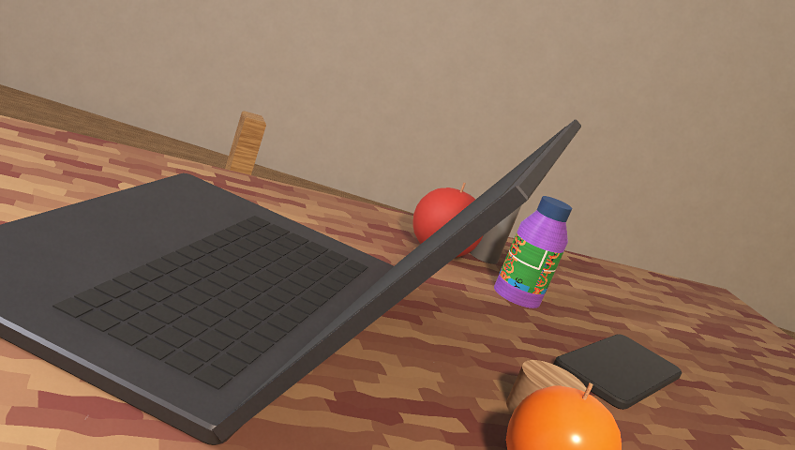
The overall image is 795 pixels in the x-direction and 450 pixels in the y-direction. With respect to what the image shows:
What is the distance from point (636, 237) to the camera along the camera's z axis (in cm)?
415.7

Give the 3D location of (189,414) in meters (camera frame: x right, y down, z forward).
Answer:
(-0.107, 0.098, 0.425)

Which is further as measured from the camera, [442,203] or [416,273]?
[442,203]

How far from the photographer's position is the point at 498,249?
0.863m

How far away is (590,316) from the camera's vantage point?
0.821 metres

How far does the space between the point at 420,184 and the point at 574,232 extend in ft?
2.700

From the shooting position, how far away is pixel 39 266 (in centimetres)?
51.1

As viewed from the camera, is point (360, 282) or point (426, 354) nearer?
point (426, 354)

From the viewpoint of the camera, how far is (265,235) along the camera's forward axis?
0.686m

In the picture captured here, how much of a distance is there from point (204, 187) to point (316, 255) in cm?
13.6

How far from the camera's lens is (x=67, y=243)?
1.814 ft

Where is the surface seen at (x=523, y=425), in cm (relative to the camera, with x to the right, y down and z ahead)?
(7.3, 11.6, 47.8)

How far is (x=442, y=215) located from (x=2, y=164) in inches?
15.26

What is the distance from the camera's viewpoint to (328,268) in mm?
667

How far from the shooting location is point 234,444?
1.424 feet

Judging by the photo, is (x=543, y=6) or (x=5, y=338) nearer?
(x=5, y=338)

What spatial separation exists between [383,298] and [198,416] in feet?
0.411
